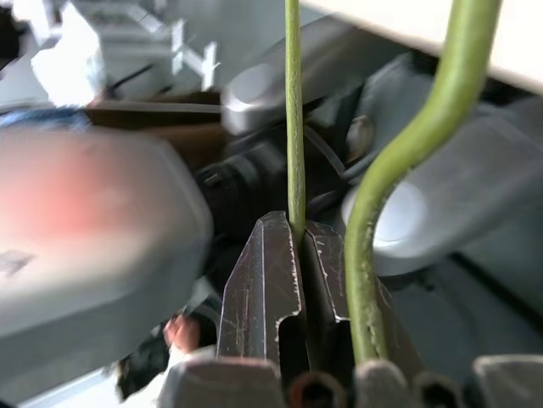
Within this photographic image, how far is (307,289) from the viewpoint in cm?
6.8

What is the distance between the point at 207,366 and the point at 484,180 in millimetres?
289

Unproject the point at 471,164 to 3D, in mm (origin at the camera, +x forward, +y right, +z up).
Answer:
(273, 169, 32)

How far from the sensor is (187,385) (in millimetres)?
44

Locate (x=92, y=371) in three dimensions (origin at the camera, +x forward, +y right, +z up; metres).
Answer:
(0.221, -0.116, -0.112)

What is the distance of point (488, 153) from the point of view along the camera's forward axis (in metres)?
0.276

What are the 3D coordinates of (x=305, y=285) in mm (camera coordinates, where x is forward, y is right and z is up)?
(69, 8, -17)

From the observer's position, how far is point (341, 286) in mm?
61

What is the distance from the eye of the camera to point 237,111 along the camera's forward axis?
40.7 centimetres

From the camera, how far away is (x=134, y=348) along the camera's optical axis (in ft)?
0.755

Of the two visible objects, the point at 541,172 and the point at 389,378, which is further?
the point at 541,172

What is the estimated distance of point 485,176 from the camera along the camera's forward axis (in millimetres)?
267

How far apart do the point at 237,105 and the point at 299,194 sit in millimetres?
344

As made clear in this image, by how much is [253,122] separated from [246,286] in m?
0.358

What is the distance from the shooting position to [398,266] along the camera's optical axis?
26.7cm

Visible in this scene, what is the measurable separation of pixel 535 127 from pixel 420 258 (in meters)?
0.158

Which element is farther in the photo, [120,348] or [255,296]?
[120,348]

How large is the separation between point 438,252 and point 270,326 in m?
0.245

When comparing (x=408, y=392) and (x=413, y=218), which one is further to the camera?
(x=413, y=218)

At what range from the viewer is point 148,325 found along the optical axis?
0.740ft

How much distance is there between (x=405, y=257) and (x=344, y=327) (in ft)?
0.742
